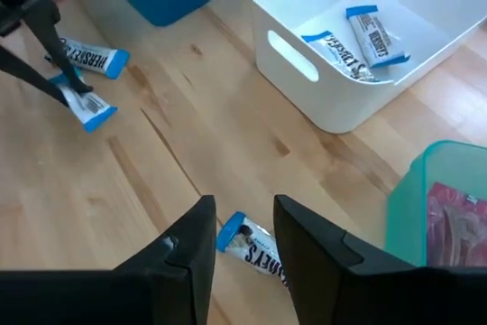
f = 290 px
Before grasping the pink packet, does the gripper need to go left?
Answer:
nope
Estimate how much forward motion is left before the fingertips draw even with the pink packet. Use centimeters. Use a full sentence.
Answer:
The pink packet lies ahead of the gripper tips, along the gripper axis, by 8.8 cm.
